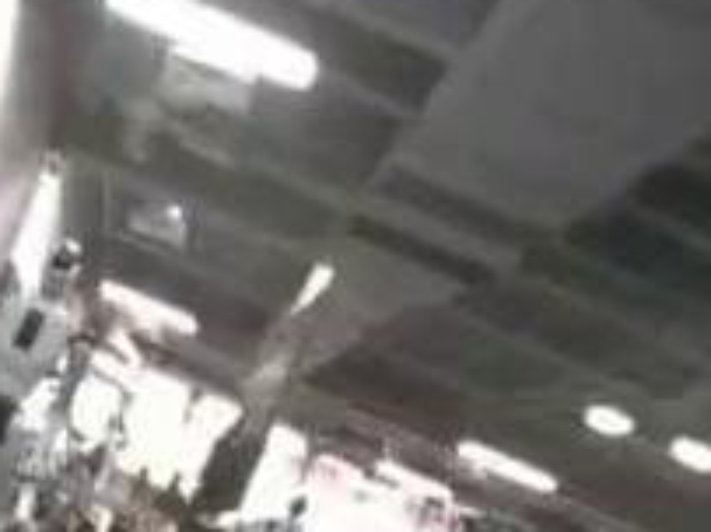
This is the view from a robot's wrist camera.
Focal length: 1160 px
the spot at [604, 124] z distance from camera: 601.9 centimetres
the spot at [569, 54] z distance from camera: 552.4 centimetres
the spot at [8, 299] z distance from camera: 457.6 centimetres
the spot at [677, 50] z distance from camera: 512.4 centimetres
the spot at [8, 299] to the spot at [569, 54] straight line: 278.1 centimetres
